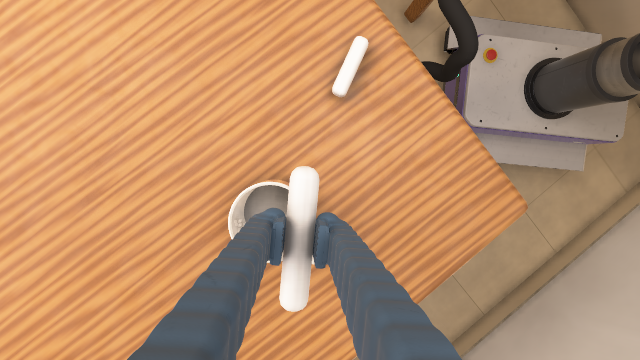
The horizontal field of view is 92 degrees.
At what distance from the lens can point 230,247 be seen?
0.186 meters

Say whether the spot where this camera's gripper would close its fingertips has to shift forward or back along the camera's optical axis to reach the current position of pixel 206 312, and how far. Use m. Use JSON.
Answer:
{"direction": "back", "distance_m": 0.190}

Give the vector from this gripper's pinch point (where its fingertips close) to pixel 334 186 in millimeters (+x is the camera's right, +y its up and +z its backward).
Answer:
(42, 44, -171)

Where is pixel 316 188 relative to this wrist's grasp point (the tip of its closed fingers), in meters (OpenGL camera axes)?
(0.016, 0.046, 0.009)

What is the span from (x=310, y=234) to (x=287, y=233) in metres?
0.021

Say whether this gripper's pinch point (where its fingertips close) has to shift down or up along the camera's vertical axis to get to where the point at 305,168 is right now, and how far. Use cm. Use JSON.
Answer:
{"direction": "up", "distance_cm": 6.4}

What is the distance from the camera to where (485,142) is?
112.3 cm

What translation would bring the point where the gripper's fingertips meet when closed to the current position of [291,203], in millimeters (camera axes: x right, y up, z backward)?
(-6, 32, 12)

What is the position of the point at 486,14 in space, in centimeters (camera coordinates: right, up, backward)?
(65.6, 65.2, -122.8)

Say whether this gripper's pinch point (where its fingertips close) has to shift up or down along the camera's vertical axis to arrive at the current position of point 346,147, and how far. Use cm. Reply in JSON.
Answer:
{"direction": "up", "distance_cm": 10.3}

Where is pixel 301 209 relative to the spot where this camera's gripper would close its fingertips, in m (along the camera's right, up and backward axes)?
(0.003, 0.027, 0.015)

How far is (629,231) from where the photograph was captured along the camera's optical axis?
117.4 cm

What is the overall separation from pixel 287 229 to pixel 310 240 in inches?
0.93

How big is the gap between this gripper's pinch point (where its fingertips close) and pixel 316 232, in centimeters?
1.8

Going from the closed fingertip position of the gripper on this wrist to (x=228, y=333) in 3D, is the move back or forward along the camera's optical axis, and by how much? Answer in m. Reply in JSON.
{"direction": "back", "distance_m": 0.195}

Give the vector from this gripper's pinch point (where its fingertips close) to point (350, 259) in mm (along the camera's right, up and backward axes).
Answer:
(38, 7, 112)

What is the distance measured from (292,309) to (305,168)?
13.2 cm

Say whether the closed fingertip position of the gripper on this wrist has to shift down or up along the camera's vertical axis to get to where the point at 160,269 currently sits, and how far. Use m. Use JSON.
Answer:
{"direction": "down", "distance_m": 0.077}

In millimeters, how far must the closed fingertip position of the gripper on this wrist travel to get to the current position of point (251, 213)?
177

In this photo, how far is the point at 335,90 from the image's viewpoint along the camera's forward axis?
0.441 m
